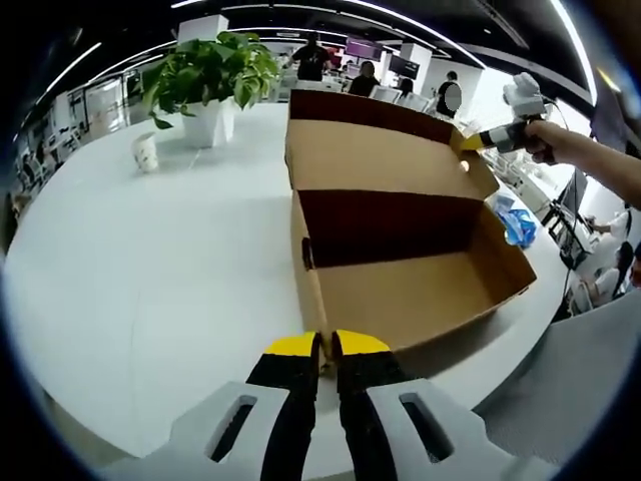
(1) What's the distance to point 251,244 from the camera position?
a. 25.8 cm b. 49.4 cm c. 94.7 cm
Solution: a
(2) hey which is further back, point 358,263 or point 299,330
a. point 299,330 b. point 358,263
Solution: b
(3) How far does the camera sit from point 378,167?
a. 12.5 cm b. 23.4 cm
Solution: b
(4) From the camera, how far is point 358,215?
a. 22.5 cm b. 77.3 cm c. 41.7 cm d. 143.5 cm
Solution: a
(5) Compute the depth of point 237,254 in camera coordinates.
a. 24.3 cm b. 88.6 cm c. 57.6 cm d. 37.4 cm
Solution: a
